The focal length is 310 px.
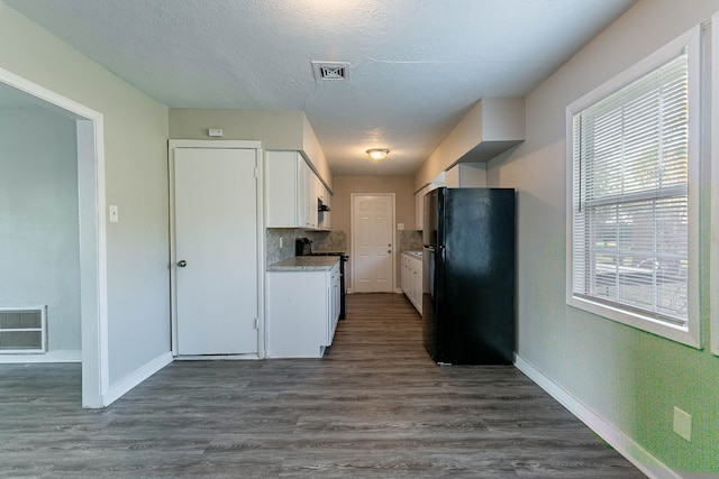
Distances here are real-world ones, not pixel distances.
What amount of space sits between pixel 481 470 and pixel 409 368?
120 centimetres

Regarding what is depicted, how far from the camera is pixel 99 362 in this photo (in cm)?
215

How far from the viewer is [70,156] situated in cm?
284

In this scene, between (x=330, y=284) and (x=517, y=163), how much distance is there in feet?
6.97

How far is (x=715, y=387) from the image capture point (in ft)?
4.08

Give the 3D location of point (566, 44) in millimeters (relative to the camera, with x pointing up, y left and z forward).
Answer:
(1200, -1272, 1888)

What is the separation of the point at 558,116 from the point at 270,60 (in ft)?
6.75

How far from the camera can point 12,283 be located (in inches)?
111

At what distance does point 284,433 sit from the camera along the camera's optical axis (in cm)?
185

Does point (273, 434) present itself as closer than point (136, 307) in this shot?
Yes

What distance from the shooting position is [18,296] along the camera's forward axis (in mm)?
2840

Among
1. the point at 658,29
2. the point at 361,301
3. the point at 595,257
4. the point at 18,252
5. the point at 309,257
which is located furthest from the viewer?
the point at 361,301

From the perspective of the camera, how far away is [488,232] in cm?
277

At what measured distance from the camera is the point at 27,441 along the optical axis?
179 cm

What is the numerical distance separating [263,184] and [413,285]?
2904 mm

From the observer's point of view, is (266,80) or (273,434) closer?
(273,434)

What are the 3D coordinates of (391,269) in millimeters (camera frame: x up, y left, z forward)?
(-619, -653, 6273)

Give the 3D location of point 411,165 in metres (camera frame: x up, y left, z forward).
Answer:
(1.28, -0.90, 5.31)

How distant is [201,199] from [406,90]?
6.82 ft

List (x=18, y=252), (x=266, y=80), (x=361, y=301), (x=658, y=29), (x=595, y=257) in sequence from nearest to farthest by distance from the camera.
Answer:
(x=658, y=29) → (x=595, y=257) → (x=266, y=80) → (x=18, y=252) → (x=361, y=301)

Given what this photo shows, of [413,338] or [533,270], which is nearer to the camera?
[533,270]

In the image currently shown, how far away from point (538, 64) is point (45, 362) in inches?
190

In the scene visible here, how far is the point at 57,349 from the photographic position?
2.88m
